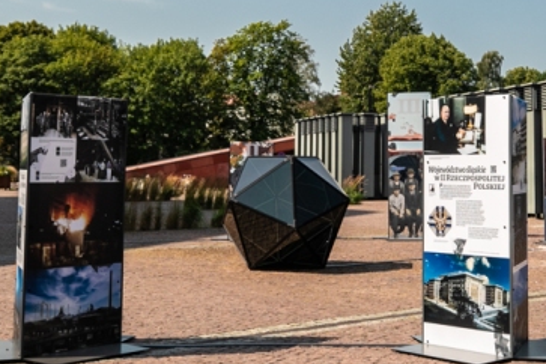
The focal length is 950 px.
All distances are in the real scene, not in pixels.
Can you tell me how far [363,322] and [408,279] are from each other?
14.8ft

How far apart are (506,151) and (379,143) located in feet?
118

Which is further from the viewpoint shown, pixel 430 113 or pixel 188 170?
pixel 188 170

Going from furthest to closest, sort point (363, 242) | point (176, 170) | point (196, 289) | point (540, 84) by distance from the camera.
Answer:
point (176, 170) > point (540, 84) > point (363, 242) > point (196, 289)

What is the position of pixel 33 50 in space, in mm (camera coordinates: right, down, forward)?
(-14444, -7948, 56655)

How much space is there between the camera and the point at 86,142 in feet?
29.3

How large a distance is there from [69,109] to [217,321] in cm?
329

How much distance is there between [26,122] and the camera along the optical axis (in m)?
8.61

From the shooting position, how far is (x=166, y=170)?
42.8m

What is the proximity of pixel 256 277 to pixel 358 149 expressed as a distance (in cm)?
2994

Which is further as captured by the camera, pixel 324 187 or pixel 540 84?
pixel 540 84

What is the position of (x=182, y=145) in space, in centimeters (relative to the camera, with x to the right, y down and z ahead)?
(-519, -213, 5431)

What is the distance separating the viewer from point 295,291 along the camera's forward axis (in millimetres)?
13704

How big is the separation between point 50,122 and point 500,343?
15.1 ft

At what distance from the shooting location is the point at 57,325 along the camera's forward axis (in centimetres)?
877

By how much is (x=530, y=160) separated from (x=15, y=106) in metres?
34.6

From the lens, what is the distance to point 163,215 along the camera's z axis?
82.4 feet

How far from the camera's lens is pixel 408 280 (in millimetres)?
15063

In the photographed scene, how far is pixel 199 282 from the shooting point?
14.5m

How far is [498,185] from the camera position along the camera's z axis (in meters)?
8.83

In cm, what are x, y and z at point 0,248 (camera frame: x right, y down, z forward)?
(-564, 138, 1962)

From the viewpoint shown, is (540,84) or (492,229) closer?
(492,229)

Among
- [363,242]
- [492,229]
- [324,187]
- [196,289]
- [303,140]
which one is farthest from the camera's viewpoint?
[303,140]
